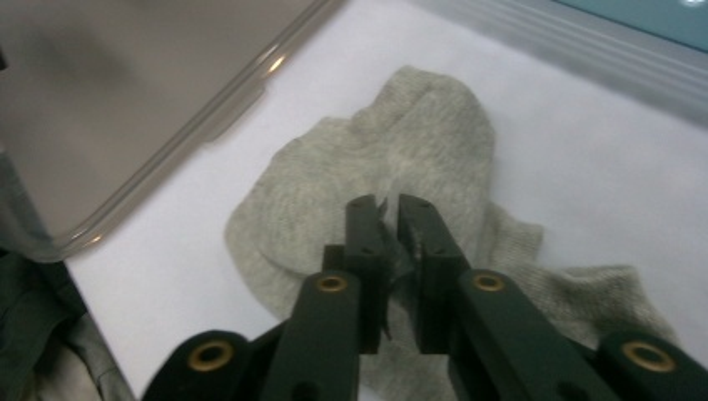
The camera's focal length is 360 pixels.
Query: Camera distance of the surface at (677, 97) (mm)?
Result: 139
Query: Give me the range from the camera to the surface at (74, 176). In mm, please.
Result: 193
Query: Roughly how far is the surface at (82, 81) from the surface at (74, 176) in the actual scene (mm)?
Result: 71
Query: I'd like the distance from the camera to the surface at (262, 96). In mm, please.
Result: 186
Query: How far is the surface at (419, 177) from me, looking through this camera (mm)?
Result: 118
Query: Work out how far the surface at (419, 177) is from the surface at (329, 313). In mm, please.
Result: 67
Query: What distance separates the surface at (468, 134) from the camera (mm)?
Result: 130
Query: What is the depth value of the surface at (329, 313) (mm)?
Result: 62
